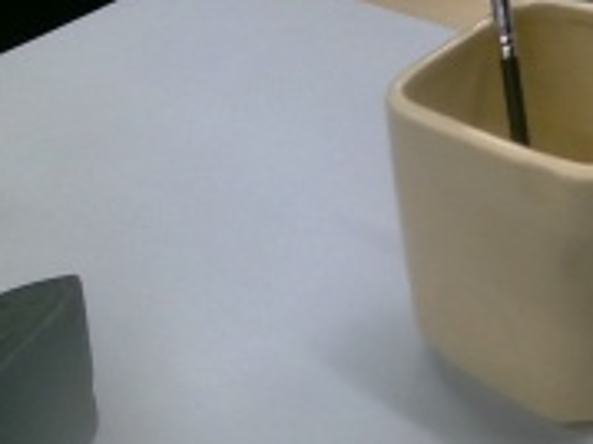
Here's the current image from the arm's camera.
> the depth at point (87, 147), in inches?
About 17 in.
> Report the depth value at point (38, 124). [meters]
Depth: 0.48 m.
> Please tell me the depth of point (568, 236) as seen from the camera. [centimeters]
I'd say 18 cm.
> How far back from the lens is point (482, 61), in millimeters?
Looks like 233 mm.
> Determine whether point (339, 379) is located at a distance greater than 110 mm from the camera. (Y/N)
Y
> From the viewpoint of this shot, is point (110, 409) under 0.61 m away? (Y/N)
Y
